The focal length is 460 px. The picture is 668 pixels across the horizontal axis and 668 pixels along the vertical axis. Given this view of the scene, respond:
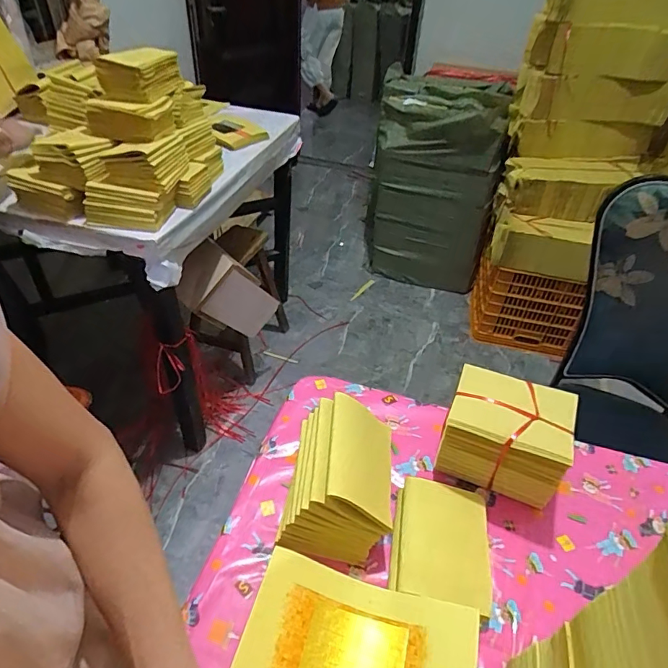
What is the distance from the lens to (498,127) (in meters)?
1.749

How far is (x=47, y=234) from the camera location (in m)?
1.084

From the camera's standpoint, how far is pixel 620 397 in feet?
4.087

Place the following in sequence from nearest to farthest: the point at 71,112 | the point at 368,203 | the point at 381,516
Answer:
the point at 381,516
the point at 71,112
the point at 368,203

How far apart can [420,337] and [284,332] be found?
58.0 cm

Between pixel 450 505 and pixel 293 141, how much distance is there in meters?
1.489

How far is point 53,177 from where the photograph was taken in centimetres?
102.9

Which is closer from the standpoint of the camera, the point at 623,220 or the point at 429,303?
the point at 623,220

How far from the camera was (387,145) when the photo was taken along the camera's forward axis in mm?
2122

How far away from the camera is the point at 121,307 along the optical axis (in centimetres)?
176.3

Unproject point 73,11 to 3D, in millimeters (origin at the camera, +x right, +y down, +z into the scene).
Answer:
(-1085, -1347, 1937)

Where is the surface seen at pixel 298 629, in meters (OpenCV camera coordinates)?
(-0.036, 0.296, 0.464)

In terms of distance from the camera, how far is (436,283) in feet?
7.136

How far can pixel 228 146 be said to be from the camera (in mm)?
1456

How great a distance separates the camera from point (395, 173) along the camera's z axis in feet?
6.769

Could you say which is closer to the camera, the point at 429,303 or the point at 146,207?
the point at 146,207

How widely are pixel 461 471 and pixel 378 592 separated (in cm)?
24.2

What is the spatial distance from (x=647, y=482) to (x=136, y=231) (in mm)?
1070

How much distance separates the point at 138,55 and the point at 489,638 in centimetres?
127.5

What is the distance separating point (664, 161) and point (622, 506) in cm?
149.3

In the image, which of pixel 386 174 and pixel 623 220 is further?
pixel 386 174

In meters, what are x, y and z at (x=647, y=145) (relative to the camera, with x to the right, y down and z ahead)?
(1.103, -0.664, 1.634)

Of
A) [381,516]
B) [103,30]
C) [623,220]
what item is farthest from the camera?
[103,30]
